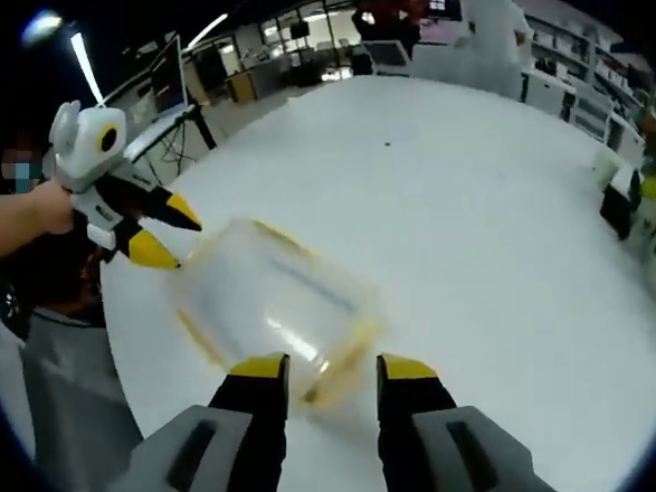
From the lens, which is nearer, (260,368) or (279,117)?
(260,368)

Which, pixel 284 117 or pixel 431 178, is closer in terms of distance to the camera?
pixel 431 178

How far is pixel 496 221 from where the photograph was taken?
0.236 meters

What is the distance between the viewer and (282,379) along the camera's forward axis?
3.23 inches

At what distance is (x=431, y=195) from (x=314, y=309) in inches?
8.17

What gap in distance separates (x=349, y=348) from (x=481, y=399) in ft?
0.420

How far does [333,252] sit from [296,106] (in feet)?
2.079

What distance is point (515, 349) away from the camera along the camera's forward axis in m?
0.147

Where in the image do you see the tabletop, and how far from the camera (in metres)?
[487,204], 0.256 metres

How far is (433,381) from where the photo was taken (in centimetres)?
7.6

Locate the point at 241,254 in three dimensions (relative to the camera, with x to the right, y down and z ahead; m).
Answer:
(-0.112, 0.011, 0.293)

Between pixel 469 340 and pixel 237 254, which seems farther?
pixel 237 254

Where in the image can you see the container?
(269, 304)

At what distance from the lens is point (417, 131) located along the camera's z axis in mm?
407

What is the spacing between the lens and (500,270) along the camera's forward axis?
199 mm

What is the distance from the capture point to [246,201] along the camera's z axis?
1.209 ft

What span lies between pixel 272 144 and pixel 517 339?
1.828ft

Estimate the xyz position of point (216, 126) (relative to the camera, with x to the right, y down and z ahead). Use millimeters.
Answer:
(-1986, -2132, 3486)

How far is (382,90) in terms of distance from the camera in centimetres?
64.0
